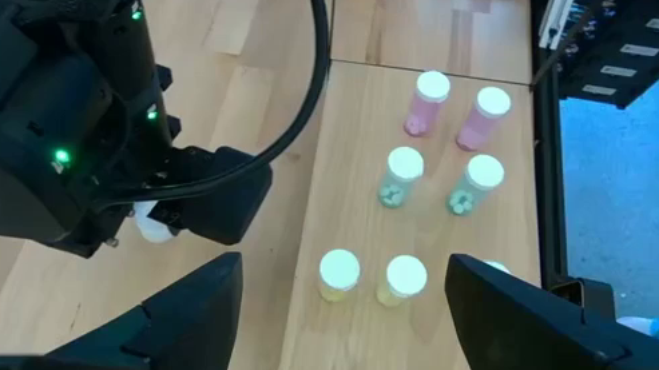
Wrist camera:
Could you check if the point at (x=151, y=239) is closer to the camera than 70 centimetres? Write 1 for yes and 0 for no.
1
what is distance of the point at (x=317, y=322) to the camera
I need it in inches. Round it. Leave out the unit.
13
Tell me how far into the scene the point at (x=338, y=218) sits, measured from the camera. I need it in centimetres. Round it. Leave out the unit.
37
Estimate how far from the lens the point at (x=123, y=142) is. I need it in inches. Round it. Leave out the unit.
8
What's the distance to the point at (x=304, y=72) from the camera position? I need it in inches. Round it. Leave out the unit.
19
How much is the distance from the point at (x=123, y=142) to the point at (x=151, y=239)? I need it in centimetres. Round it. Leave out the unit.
22
